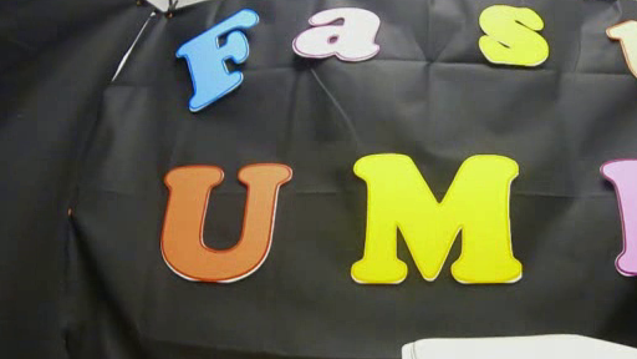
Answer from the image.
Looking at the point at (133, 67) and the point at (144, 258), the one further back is the point at (133, 67).
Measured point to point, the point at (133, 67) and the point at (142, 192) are 17.0 inches apart.
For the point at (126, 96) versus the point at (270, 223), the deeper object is the point at (126, 96).
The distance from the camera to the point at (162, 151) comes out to 36.9 inches.
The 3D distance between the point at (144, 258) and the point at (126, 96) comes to 19.3 inches.
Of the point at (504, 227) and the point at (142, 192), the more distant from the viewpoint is the point at (142, 192).
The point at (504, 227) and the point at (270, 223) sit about 18.5 inches from each other.
